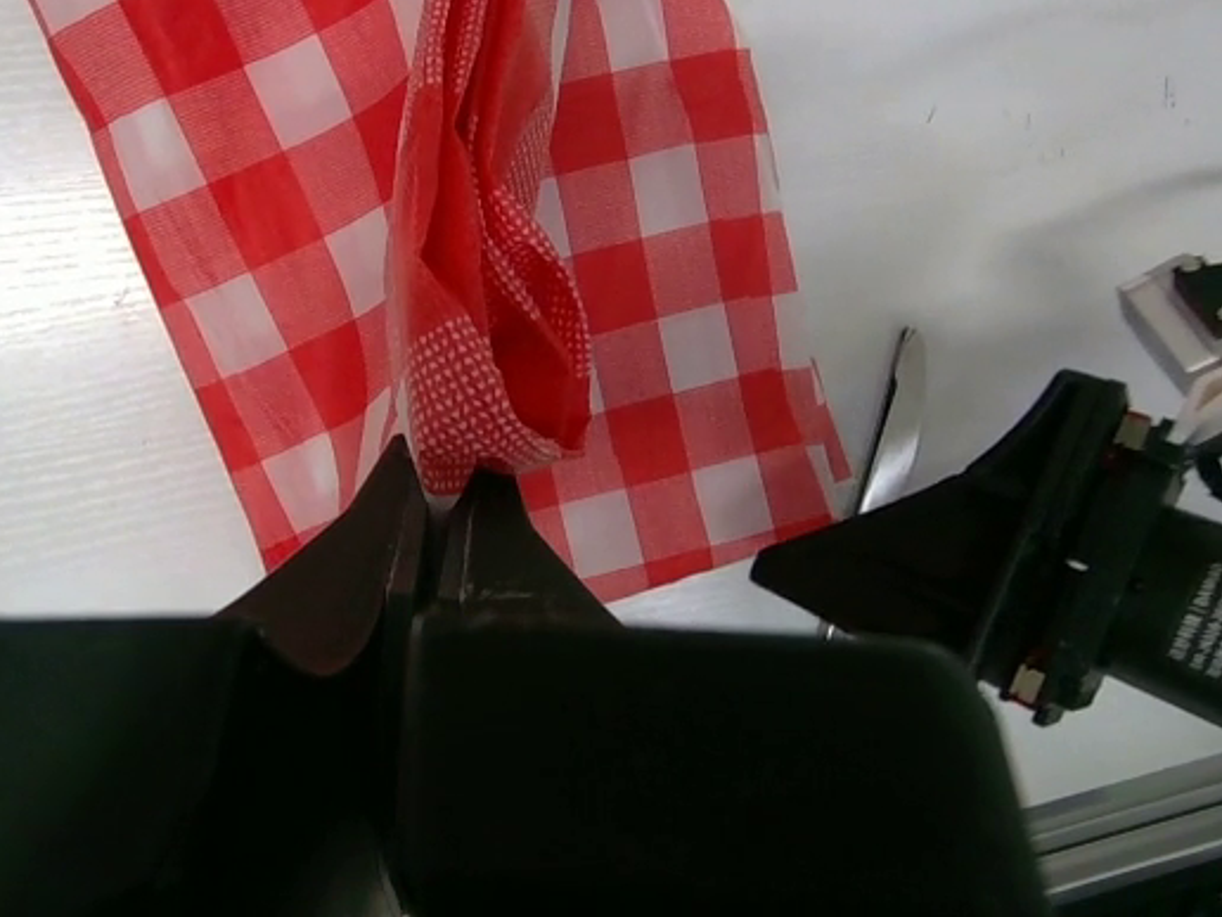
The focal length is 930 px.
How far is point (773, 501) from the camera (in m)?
0.385
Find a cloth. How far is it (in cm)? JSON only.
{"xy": [349, 231], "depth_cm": 33.9}
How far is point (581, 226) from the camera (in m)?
0.356
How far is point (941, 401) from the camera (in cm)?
40.1
